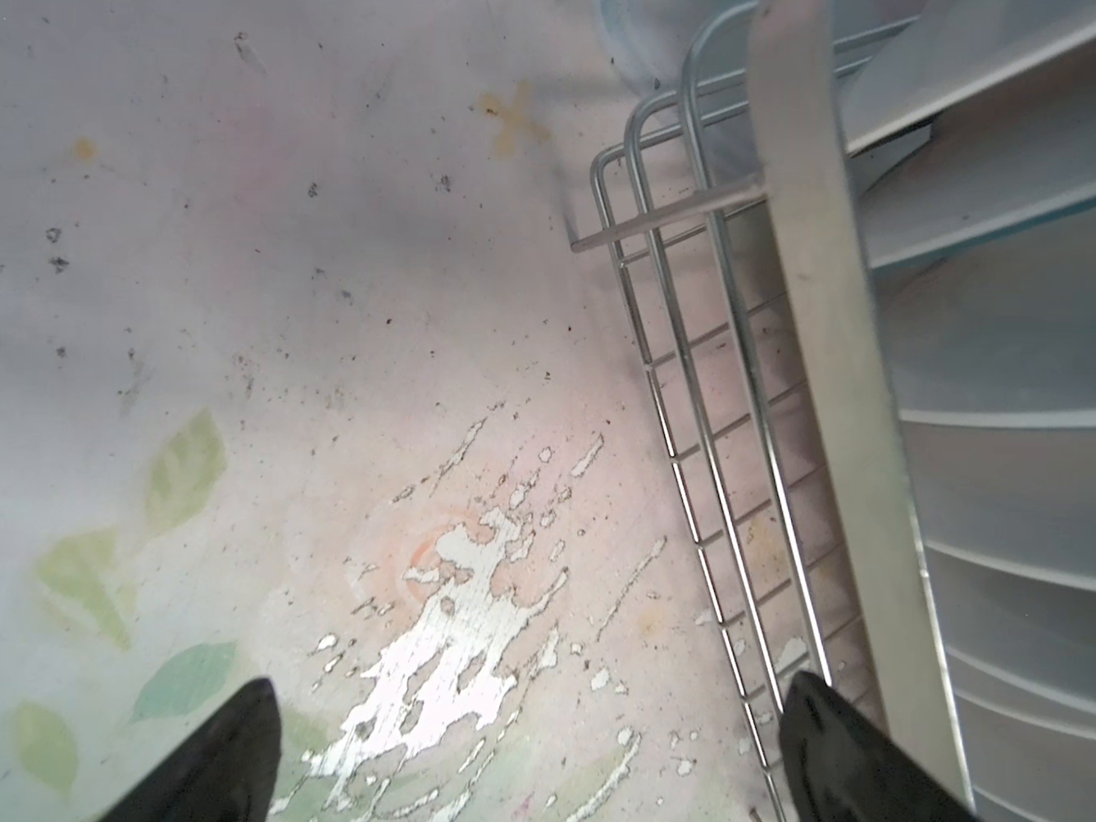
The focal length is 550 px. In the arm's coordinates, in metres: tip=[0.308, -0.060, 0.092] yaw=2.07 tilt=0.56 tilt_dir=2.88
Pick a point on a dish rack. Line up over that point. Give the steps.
Dish rack: at (758, 521)
Going straight down, the gripper lands at: (413, 535)
Offset right in the image ≈ 0.140 m
Offset up in the image ≈ -0.013 m, ignoring height (the point only appears above the landing spot because of the viewpoint)
Image right, in the arm's axes = (cos(yaw), sin(yaw)) = (cos(2.07), sin(2.07)) = (-0.479, 0.878)
Image up, in the arm's axes = (-sin(yaw), cos(yaw)) = (-0.878, -0.479)
Move = offset right * image right + offset up * image up = 0.140 * (-0.479, 0.878) + (-0.013) * (-0.878, -0.479) = (-0.056, 0.129) m
Goal = tip + move = (0.308, -0.060) + (-0.056, 0.129) = (0.252, 0.069) m
Distance to move = sqrt((-0.056)^2 + 0.129^2) = 0.141 m
Already lined up (within 0.02 m)? 0.141 >= 0.02, so no
